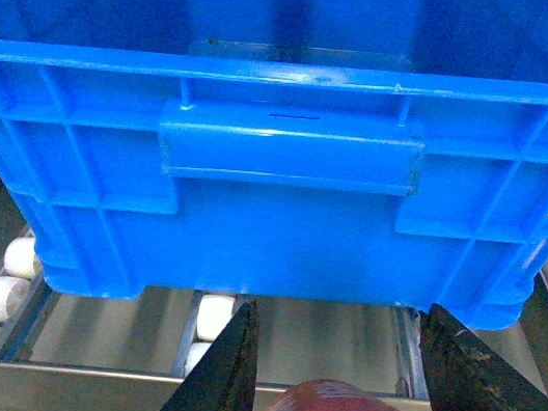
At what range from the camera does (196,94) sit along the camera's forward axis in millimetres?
161

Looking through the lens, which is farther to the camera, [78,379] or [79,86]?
[78,379]

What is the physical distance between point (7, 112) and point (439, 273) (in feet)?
0.723

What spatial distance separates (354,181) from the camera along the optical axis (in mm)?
168

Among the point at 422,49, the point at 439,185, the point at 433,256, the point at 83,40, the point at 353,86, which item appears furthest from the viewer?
the point at 422,49

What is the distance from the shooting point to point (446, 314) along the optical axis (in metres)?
0.089

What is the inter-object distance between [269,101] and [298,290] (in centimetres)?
12.7

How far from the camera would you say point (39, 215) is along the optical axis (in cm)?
22.4

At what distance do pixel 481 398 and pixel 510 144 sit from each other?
13.0 cm

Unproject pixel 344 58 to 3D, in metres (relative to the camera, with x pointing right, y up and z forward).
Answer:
(0.091, 0.191, 0.546)

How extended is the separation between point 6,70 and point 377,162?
150 millimetres

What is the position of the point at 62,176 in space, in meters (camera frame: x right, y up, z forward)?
(-0.101, 0.013, 0.200)

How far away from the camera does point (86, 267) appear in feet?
0.794

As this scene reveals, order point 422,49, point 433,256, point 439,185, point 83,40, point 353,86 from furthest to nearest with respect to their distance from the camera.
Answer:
point 422,49 → point 83,40 → point 433,256 → point 439,185 → point 353,86

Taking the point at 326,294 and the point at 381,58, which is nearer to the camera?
the point at 326,294

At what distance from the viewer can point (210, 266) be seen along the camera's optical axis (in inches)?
9.42

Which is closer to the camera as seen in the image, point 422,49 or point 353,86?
point 353,86

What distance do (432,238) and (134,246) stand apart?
0.521 feet

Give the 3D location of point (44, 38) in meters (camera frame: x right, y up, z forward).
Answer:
(-0.134, 0.097, 0.246)

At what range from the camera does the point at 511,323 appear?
24.7 centimetres

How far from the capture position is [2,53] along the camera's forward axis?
15.8cm

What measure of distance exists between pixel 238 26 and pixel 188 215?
417 millimetres

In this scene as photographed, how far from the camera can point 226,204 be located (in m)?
0.197
